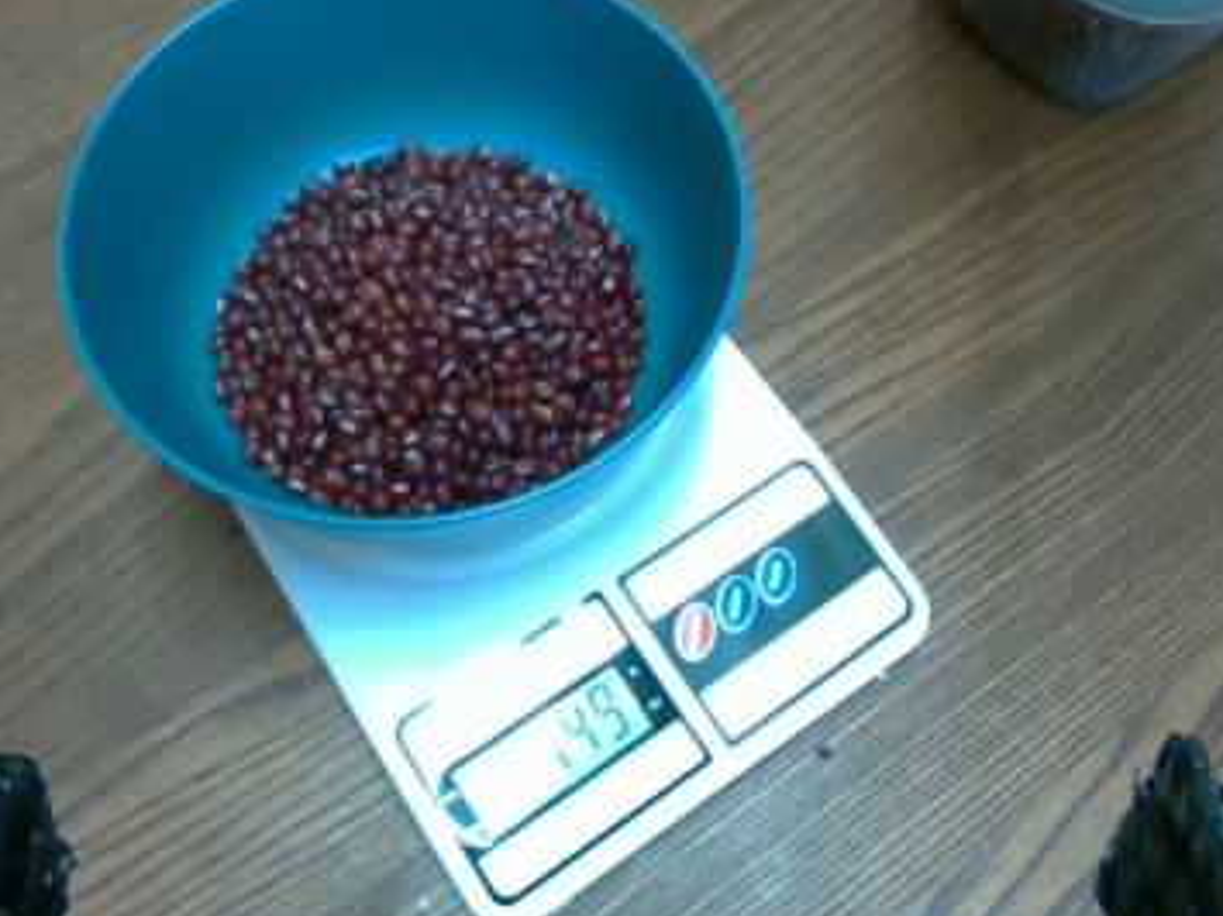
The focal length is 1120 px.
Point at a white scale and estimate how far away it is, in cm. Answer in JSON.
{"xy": [590, 652], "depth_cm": 31.0}
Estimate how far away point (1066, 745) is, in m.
0.320
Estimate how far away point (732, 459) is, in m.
0.332
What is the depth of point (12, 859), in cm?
8.9
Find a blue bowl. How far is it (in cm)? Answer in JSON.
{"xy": [453, 46], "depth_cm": 32.6}
